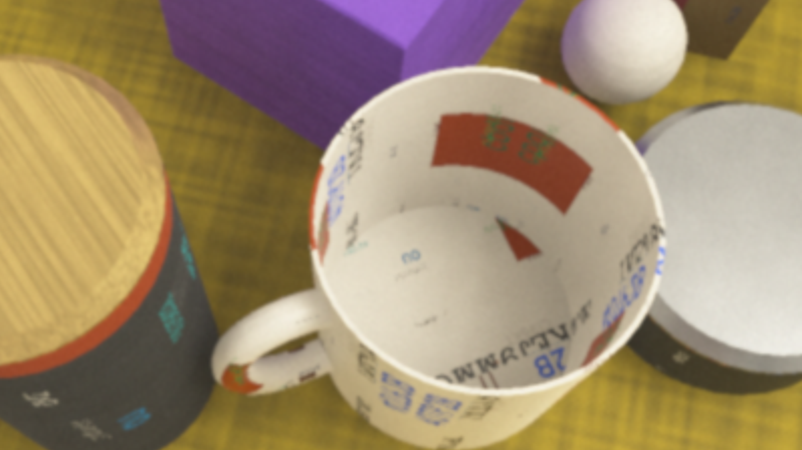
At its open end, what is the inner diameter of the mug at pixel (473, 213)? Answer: Roughly 8.1 cm.
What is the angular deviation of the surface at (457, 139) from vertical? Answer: Roughly 1°.
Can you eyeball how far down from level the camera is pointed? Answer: Roughly 67°.
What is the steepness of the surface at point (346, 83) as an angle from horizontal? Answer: Roughly 90°.
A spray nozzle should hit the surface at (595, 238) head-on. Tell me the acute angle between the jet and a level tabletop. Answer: Roughly 1°.
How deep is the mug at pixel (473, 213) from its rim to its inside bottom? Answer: Roughly 7.8 cm.
